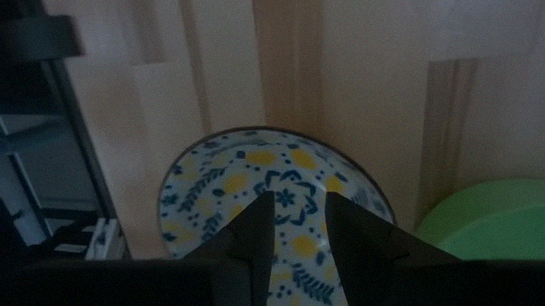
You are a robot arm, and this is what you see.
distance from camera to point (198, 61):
17 centimetres
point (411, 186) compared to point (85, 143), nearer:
point (411, 186)
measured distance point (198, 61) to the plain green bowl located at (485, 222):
17 centimetres
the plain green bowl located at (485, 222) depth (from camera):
12 centimetres
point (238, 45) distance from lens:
16 centimetres
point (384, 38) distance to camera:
14 centimetres
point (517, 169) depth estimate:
15 centimetres
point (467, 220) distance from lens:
12 centimetres
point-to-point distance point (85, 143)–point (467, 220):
25 centimetres
